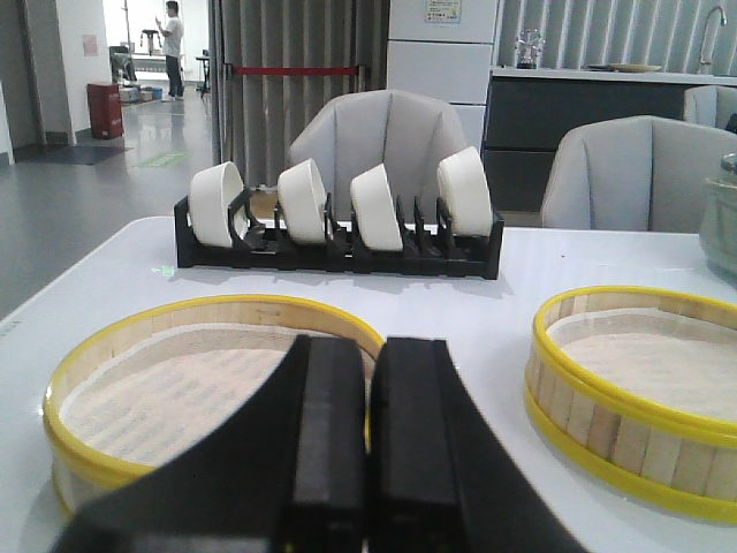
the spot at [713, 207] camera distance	29 inches
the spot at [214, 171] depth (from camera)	28 inches
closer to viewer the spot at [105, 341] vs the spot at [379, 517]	the spot at [379, 517]
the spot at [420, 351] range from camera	4 inches
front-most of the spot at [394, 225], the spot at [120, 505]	the spot at [120, 505]
